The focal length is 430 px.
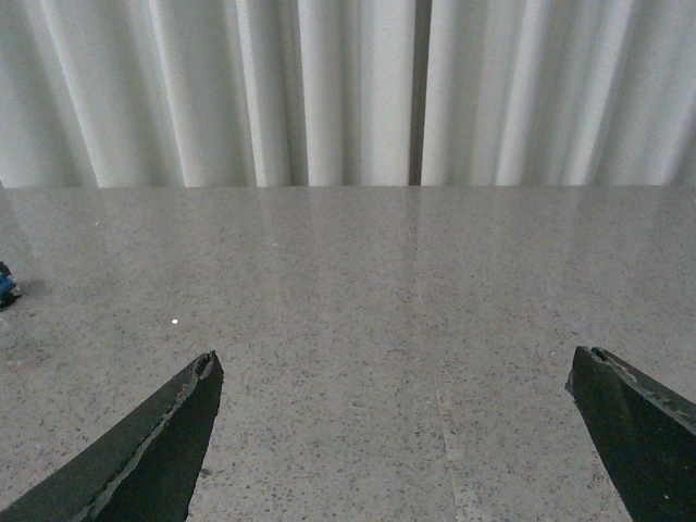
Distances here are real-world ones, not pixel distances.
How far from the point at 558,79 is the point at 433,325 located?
481 mm

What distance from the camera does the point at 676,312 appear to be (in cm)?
39.2

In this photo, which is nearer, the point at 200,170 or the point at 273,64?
the point at 273,64

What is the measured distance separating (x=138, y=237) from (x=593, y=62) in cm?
66.7

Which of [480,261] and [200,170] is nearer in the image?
[480,261]

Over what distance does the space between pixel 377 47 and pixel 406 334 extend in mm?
442

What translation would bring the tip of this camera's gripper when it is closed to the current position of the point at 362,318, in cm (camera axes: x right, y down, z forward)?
(0.5, 2.4, 28.7)

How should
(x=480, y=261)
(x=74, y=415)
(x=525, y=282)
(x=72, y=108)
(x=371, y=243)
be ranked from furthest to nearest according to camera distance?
(x=72, y=108)
(x=371, y=243)
(x=480, y=261)
(x=525, y=282)
(x=74, y=415)

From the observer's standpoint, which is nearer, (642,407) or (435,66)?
(642,407)

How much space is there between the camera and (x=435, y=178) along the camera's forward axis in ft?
2.294

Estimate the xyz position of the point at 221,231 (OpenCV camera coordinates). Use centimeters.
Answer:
(-16.0, -4.4, 54.4)

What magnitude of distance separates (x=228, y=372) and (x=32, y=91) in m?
0.615

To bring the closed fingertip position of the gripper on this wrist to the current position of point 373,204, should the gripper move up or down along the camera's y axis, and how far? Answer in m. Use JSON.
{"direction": "up", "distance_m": 0.109}

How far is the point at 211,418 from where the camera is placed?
0.094 meters

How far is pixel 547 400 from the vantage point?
303mm

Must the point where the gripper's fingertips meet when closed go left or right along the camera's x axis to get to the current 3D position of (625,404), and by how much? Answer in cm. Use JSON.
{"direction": "right", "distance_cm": 4.5}

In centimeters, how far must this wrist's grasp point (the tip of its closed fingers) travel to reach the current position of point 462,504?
18.6

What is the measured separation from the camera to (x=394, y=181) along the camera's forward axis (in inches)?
27.68

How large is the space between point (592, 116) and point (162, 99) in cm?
65.4

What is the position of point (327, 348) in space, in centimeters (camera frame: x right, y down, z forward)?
(-1.7, 6.7, 35.2)

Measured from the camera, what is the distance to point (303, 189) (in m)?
0.670

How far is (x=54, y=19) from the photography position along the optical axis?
587 mm

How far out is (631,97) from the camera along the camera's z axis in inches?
25.45

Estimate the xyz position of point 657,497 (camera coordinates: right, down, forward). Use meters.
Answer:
(0.055, 0.041, 0.077)

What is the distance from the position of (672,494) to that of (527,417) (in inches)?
9.27

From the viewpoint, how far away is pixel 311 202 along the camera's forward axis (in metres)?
0.626

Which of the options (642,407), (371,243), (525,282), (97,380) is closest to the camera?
(642,407)
